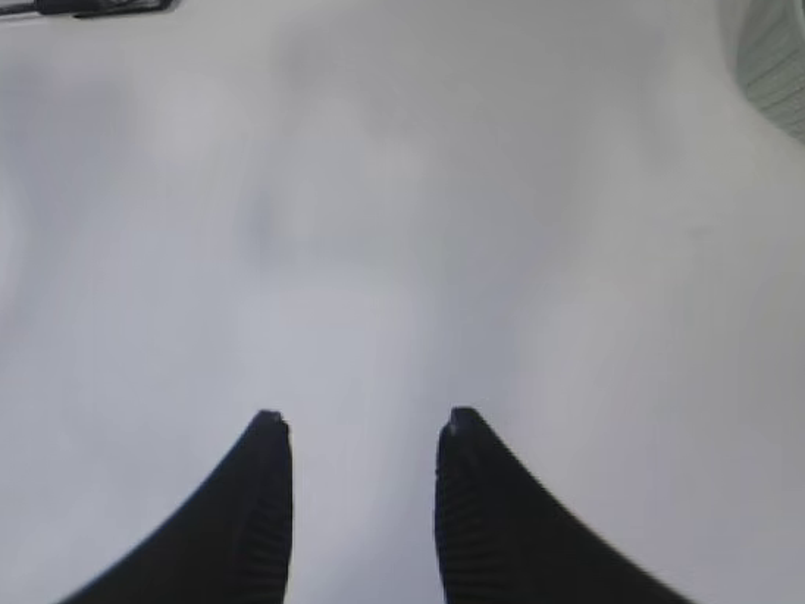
- Check the distance from my fingertips to the pen seen at x=94, y=2. (in cm)
- Approximately 30.4cm.
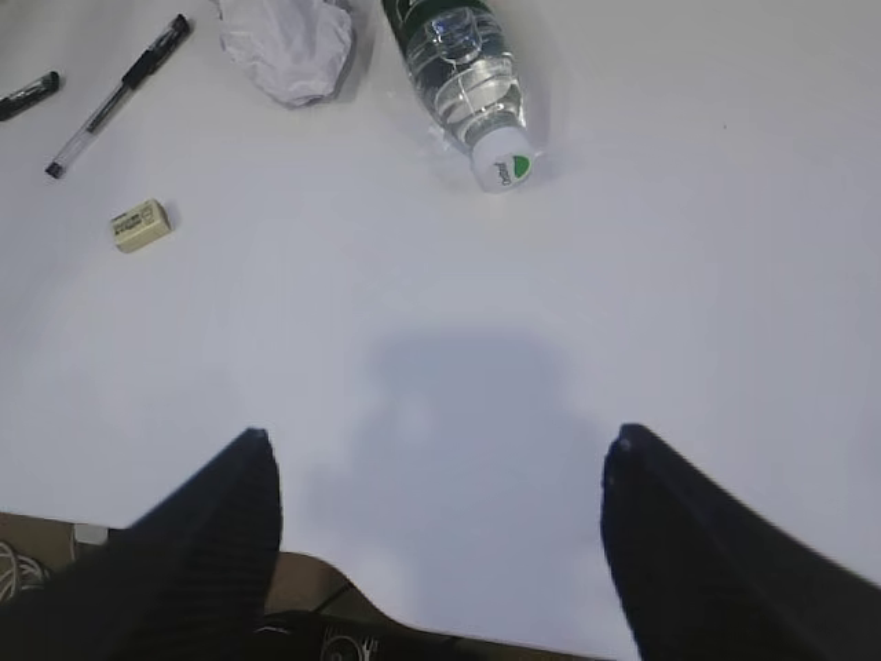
- Check the distance from my fingertips to the pale yellow eraser seen at x=145, y=223. (in cm)
- Approximately 35.8cm.
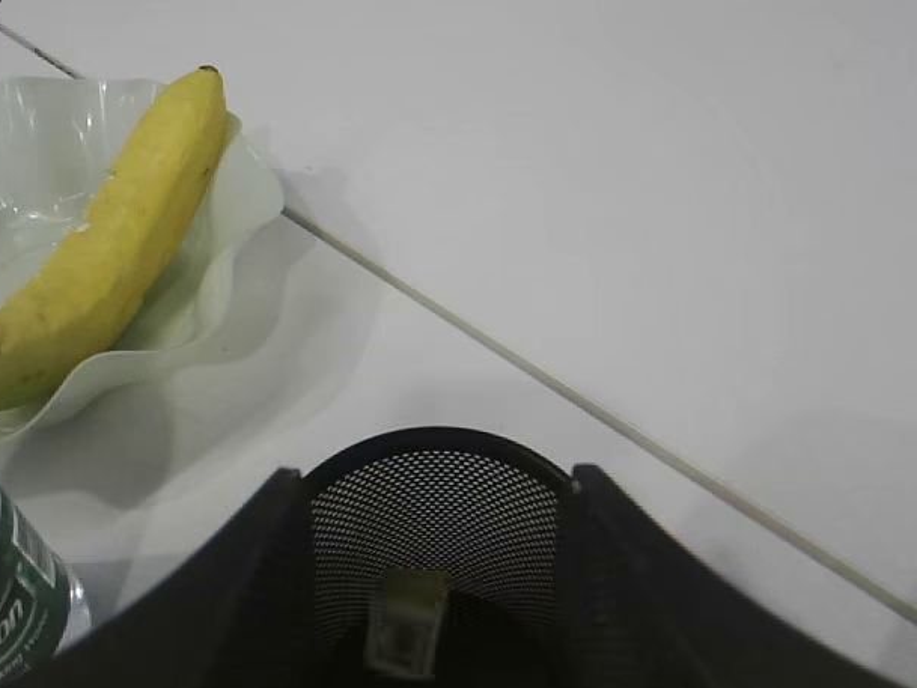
- Check the distance from my fingertips to the banana seen at x=15, y=354. (in cm)
- Approximately 22.3cm.
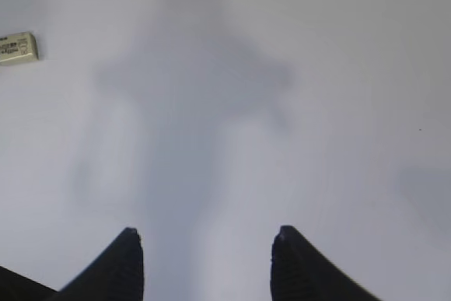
- Check the distance from my fingertips to the pale yellow eraser seen at x=17, y=48. (in cm)
- Approximately 28.3cm.
